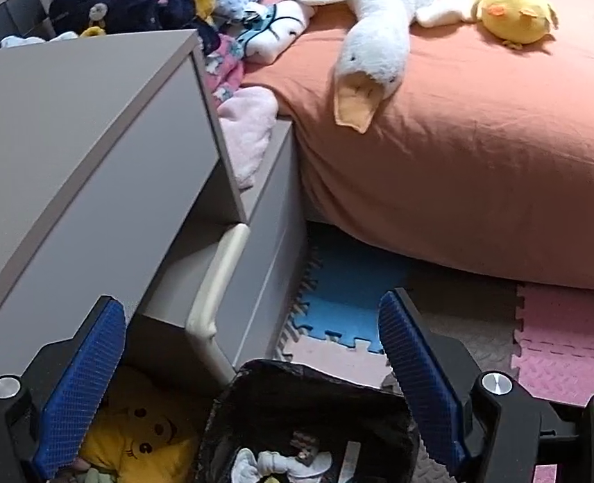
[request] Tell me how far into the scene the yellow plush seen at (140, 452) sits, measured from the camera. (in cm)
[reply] Looks like 74.0 cm.
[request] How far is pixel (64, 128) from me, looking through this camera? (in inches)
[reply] It's about 12.6 in away.
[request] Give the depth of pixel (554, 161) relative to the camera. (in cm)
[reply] Looks like 70.2 cm.
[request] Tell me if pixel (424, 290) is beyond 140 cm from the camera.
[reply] No
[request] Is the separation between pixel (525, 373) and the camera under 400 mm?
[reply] No
